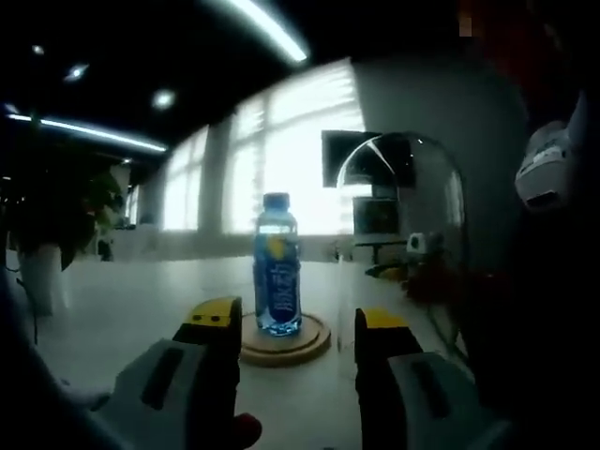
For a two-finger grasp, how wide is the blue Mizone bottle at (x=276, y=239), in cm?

6.4 cm.

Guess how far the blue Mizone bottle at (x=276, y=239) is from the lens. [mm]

261 mm.

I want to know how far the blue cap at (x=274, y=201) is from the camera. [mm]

284 mm.

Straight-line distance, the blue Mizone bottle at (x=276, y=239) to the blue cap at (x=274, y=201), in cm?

5.8 cm.

